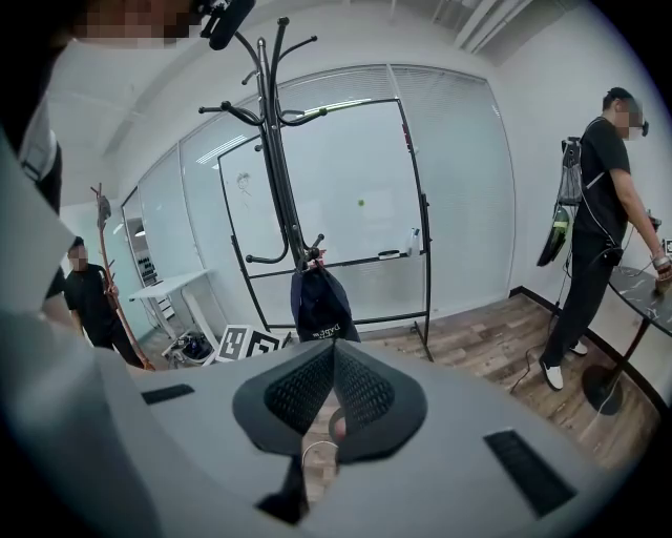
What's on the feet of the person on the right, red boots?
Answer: No, the person on the right is wearing white shoes, not red boots.
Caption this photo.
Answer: A wide-angle gripper view of an office room with a black coat rack, a whiteboard and several people.
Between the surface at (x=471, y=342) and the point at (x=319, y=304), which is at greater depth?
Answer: The surface at (x=471, y=342).
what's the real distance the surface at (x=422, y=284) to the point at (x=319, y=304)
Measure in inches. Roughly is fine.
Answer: 47 inches.
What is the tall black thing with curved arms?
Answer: A coat rack
